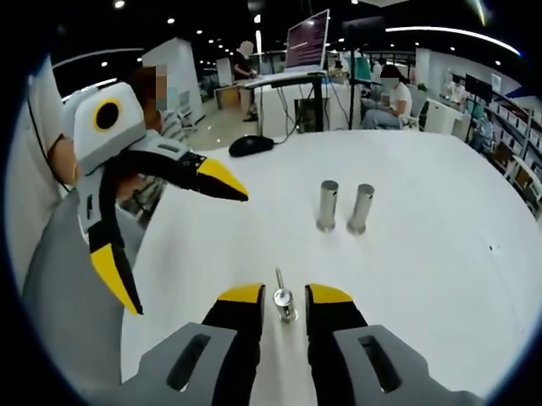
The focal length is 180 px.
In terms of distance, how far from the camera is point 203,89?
3.918 meters

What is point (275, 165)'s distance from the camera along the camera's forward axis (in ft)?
1.167

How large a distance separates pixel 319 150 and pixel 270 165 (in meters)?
0.121

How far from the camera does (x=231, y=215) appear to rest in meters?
0.262

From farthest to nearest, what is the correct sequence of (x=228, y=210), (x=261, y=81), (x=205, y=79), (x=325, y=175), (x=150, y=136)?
(x=205, y=79)
(x=261, y=81)
(x=325, y=175)
(x=228, y=210)
(x=150, y=136)

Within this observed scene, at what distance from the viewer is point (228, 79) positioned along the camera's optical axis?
3988 millimetres

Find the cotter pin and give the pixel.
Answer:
(279, 279)

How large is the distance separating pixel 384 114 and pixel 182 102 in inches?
138.59

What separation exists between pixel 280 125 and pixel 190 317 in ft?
6.441

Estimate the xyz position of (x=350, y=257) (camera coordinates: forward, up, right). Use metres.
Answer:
(0.190, -0.059, 0.081)

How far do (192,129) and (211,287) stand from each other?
161.66 inches

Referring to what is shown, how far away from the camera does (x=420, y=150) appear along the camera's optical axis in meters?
0.376

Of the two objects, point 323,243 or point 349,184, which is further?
point 349,184

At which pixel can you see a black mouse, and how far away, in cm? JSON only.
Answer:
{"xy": [251, 144], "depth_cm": 39.7}

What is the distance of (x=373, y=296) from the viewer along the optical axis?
0.151m

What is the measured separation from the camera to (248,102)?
10.175 feet

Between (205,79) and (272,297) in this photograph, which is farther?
(205,79)

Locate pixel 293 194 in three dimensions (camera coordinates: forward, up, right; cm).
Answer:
(28.4, 2.0, 2.1)

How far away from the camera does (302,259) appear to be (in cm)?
19.7
